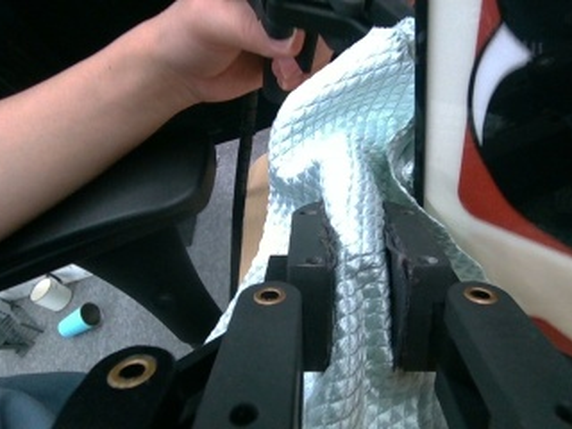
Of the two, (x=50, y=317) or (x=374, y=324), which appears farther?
(x=50, y=317)

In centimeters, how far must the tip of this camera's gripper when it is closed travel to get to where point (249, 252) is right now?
21.5

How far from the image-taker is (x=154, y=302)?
1.232ft

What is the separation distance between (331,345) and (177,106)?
0.728 ft

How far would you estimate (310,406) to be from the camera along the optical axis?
79 millimetres

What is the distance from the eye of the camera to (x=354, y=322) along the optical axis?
3.17 inches

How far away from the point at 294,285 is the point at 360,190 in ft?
0.099

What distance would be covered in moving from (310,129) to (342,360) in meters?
0.065

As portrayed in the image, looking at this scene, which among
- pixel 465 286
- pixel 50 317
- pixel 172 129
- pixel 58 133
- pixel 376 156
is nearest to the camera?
pixel 465 286

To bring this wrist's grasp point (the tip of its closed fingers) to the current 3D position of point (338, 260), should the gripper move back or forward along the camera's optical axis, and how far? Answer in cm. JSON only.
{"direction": "back", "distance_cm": 2.5}

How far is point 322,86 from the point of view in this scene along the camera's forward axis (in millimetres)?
108

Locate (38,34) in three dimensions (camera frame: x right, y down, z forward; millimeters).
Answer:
(-594, -434, 988)

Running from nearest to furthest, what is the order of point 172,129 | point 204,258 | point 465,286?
point 465,286, point 172,129, point 204,258

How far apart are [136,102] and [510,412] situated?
25.6 centimetres

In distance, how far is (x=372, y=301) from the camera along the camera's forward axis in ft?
0.271

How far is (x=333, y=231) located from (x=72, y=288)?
5.134 ft

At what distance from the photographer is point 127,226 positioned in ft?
0.856

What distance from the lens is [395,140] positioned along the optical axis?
0.335ft

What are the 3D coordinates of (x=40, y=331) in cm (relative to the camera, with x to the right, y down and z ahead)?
(-81.7, 39.2, 136.7)

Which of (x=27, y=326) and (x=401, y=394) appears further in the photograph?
(x=27, y=326)

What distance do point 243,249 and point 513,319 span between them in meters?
0.273

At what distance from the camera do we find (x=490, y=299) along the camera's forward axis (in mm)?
67

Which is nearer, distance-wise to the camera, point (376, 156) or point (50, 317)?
point (376, 156)

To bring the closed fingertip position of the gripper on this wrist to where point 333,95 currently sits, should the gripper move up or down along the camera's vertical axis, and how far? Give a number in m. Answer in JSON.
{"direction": "up", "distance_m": 0.039}

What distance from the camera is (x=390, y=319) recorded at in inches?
3.24

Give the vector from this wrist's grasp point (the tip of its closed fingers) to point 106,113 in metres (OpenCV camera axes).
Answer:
(-0.130, -0.070, 0.142)

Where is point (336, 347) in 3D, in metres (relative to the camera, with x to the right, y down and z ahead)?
(0.011, 0.028, 0.080)
